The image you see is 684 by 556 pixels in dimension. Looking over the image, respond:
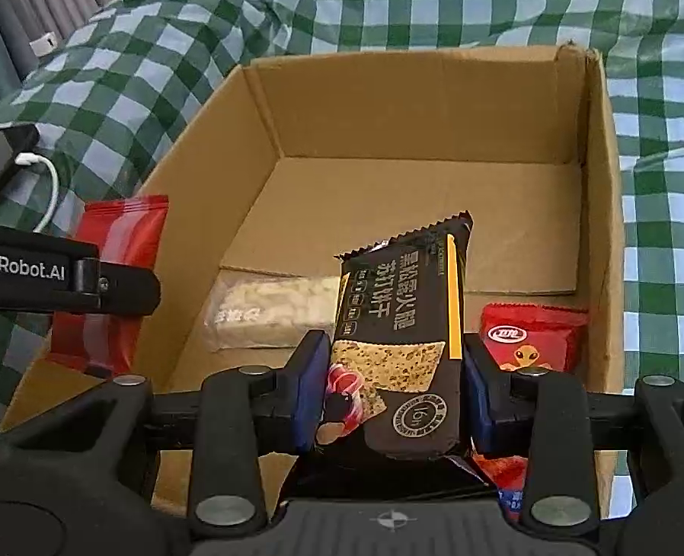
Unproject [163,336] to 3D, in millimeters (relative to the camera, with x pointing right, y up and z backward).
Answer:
(-117, -40, -361)

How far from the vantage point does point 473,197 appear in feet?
1.331

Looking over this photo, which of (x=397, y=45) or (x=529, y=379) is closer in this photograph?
(x=529, y=379)

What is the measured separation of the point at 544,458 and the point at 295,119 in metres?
0.418

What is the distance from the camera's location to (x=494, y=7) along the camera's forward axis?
0.535 metres

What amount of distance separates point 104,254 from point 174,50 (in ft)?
1.174

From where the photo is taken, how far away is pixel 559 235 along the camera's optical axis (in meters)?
0.358

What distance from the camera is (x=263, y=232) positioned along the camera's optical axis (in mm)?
433

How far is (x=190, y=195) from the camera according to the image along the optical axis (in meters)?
0.383

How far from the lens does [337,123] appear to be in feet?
1.456

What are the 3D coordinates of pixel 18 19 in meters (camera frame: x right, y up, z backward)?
(-0.514, 0.379, -0.716)

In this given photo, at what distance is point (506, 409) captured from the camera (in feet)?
0.307

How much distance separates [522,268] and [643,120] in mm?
216

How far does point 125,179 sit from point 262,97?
13.2 cm

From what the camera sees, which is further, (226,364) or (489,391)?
(226,364)

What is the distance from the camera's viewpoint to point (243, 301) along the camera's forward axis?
362mm

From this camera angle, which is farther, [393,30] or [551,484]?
[393,30]

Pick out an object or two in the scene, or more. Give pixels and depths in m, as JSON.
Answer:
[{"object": "red alien-print sachet", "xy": [532, 336], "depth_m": 0.308}, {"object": "pale wrapped bar", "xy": [270, 307], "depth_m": 0.354}, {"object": "dark cracker bar", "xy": [401, 340], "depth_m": 0.135}]
